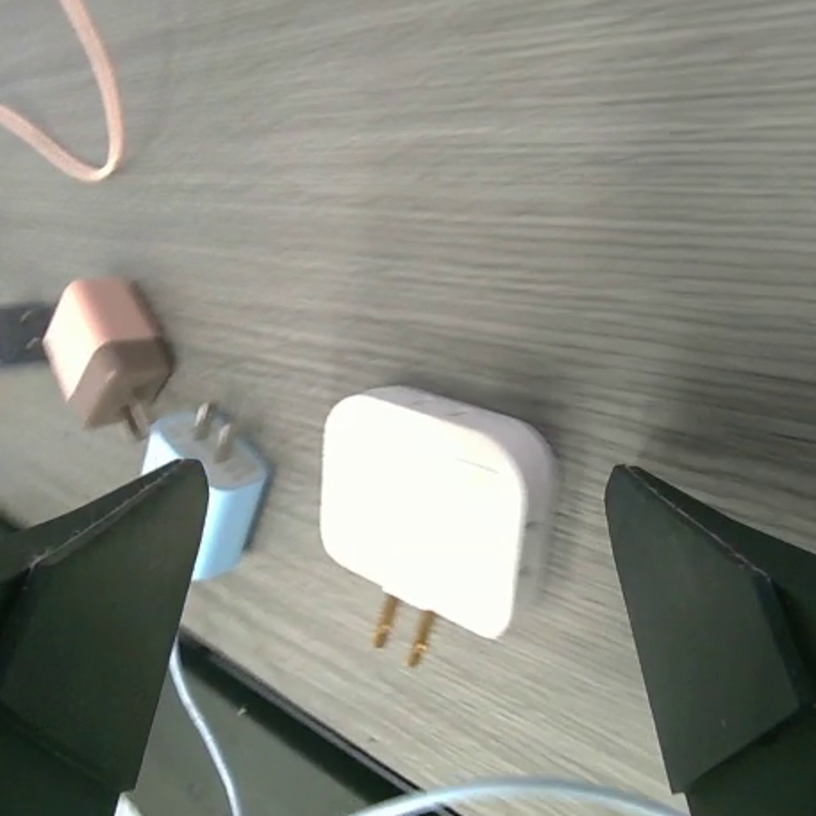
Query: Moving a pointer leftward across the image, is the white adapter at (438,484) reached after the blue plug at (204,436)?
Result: no
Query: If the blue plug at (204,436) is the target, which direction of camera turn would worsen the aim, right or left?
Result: right
